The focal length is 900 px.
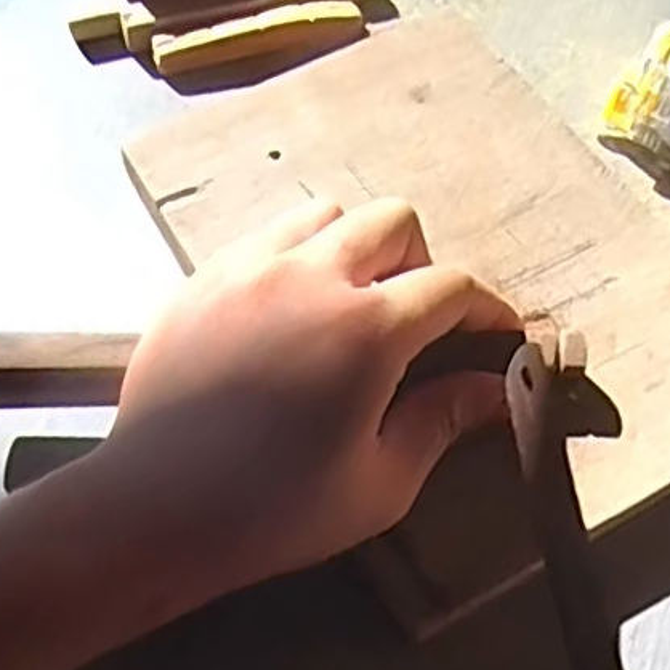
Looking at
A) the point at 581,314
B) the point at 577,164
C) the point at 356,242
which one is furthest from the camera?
the point at 577,164

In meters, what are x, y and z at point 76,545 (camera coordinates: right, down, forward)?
(-0.072, 0.059, 0.243)

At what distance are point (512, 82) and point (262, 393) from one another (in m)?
0.200

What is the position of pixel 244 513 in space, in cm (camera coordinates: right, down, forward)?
(-2.5, 4.8, 23.8)

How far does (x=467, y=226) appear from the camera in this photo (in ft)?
1.106

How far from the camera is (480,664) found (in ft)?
0.881

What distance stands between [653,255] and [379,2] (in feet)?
0.592

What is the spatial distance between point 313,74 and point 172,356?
0.168 m

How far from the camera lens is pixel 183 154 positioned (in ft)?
1.141

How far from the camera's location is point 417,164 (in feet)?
1.155

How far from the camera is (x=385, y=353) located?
239 millimetres

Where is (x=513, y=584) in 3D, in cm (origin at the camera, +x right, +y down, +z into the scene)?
(5.4, 7.7, 27.5)

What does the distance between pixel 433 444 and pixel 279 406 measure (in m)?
0.056

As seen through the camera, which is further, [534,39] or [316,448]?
[534,39]

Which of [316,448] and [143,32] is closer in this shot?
[316,448]

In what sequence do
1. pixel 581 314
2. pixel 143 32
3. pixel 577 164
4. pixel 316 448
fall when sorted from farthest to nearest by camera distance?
pixel 143 32 > pixel 577 164 > pixel 581 314 > pixel 316 448

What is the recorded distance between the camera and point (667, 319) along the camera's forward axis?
31.8 centimetres

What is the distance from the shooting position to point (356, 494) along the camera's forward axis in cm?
24.7

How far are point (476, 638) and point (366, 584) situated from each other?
3.7cm

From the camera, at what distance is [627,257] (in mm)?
332

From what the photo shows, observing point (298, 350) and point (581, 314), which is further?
point (581, 314)

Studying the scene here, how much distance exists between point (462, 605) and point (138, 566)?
9.9 centimetres

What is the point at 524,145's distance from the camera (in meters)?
0.359
